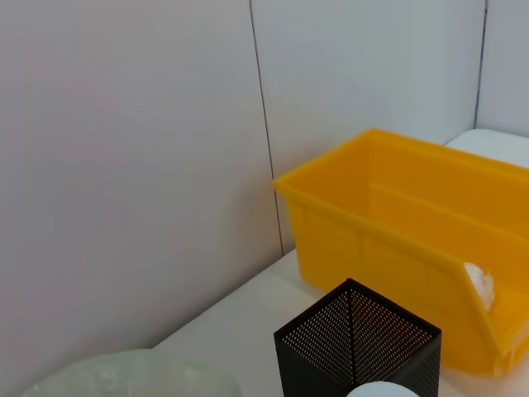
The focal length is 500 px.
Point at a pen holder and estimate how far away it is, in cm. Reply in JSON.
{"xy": [355, 351], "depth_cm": 37.5}
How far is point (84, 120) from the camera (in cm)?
36.2
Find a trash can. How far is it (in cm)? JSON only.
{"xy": [388, 240], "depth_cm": 37.1}
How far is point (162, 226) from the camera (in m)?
0.44
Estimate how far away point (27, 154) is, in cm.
34.3
